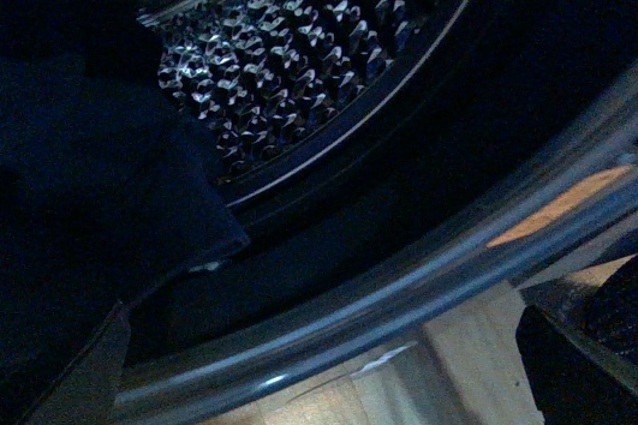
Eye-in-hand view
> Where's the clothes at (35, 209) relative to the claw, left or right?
left
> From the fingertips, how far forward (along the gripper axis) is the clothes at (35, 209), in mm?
about 125mm
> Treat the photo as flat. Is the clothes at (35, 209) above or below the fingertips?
above
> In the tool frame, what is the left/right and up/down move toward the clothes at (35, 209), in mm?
125mm to the left, 40mm down
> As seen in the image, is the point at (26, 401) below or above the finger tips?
below
